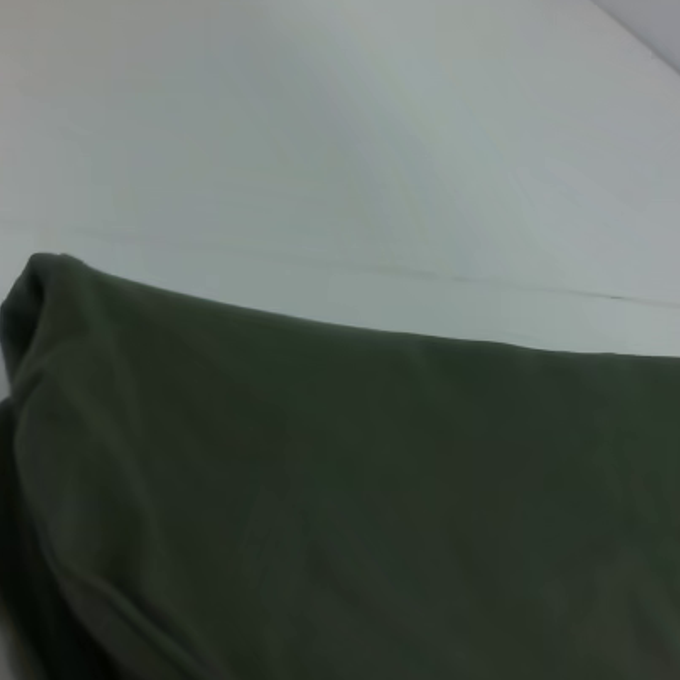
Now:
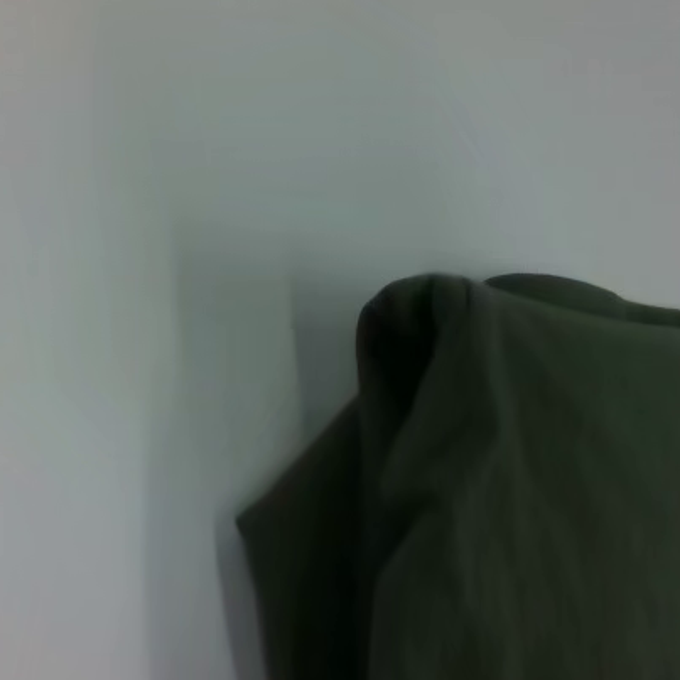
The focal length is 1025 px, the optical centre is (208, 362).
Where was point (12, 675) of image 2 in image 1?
out of view
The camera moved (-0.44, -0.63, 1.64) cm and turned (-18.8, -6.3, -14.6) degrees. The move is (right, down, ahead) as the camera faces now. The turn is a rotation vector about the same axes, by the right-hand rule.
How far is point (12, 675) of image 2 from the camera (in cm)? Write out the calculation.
In image 1: out of view, so can't triangulate
Depth by eye ≈ 18.9 cm
